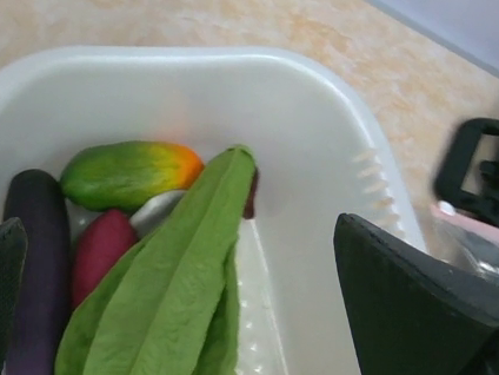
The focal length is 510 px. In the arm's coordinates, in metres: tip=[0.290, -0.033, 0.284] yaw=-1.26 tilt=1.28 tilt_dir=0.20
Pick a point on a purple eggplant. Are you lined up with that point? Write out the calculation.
Purple eggplant: at (34, 201)
Going straight down, the gripper lands at: (69, 305)
Offset right in the image ≈ -0.030 m
Offset up in the image ≈ 0.071 m
Image right, in the arm's axes = (cos(yaw), sin(yaw)) = (cos(-1.26), sin(-1.26)) = (0.306, -0.952)
Image up, in the arm's axes = (-sin(yaw), cos(yaw)) = (0.952, 0.306)
Move = offset right * image right + offset up * image up = -0.030 * (0.306, -0.952) + 0.071 * (0.952, 0.306) = (0.058, 0.050) m
Target = tip + move = (0.290, -0.033) + (0.058, 0.050) = (0.348, 0.017) m
Distance to move = sqrt(0.058^2 + 0.050^2) = 0.077 m
Lined up (within 0.02 m)? 0.077 >= 0.02, so no
